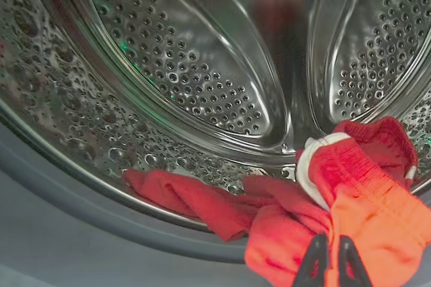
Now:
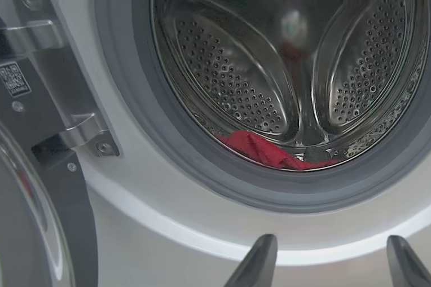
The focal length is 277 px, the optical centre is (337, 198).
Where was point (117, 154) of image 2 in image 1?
out of view
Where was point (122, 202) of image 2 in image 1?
out of view
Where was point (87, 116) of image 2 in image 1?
out of view
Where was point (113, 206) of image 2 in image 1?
out of view
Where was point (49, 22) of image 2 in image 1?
out of view
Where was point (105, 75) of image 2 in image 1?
out of view
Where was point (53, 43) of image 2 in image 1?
out of view
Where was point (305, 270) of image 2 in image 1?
out of view
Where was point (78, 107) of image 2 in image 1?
out of view
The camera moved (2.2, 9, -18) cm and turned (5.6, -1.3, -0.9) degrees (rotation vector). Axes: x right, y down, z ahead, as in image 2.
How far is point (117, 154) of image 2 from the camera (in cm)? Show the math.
Same point in image 1: out of view, so can't triangulate
Depth by eye ≈ 25.9 cm
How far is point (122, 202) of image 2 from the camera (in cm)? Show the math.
Same point in image 1: out of view, so can't triangulate
Depth by eye ≈ 27.9 cm
